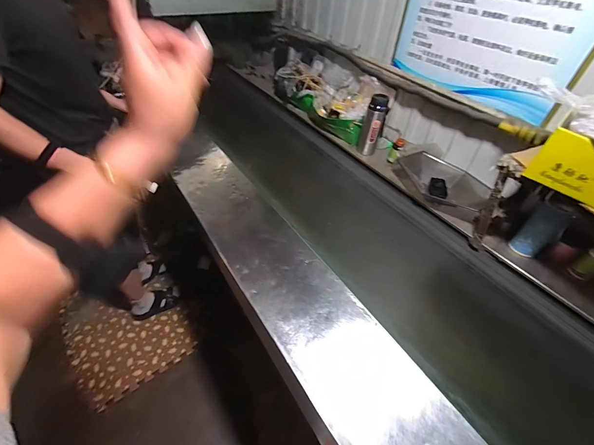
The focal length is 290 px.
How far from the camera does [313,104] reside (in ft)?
4.576

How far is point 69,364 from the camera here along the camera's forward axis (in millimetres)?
1235

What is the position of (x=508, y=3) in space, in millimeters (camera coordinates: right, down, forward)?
(575, -597, 836)

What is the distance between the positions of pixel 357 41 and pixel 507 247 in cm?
103.3

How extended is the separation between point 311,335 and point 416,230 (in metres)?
0.647

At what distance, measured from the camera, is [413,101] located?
1.184 m

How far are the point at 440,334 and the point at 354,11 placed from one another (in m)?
1.357

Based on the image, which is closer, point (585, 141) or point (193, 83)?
point (193, 83)

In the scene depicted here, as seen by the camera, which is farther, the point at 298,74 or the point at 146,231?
the point at 146,231

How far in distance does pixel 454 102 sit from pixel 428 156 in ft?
0.719

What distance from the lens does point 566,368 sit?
779 mm

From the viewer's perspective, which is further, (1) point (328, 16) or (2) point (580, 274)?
(1) point (328, 16)

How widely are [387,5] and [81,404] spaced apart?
2.000 m

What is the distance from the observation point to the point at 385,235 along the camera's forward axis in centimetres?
114.0

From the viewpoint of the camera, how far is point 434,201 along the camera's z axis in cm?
106.0

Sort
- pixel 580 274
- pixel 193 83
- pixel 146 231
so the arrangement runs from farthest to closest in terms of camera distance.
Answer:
pixel 146 231
pixel 580 274
pixel 193 83

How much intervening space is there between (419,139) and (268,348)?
103.2 cm

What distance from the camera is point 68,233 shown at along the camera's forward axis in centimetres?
26.0

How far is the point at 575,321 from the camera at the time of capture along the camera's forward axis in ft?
2.584

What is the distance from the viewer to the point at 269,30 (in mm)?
1778

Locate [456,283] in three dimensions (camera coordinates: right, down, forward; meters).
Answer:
(0.554, 0.215, 1.029)

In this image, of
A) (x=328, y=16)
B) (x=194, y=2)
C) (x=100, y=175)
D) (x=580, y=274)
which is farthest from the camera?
(x=328, y=16)

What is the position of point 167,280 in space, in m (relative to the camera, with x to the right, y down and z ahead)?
(-0.742, 0.333, 1.618)
